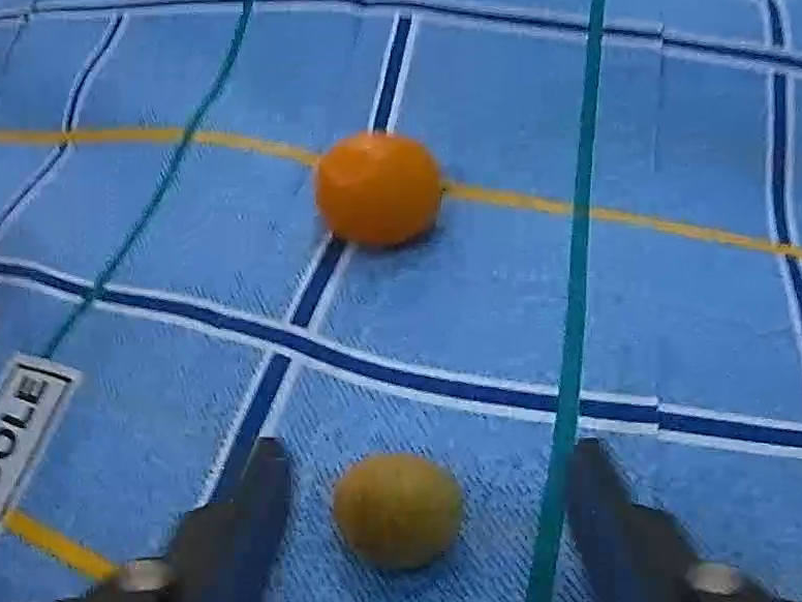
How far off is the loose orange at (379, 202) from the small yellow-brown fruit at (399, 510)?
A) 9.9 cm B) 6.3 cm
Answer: A
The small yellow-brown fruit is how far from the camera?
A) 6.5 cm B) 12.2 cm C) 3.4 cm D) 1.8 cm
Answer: B
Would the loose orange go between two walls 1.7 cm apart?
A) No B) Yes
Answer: A
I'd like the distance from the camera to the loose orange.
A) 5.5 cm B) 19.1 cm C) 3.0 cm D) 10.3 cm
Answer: B
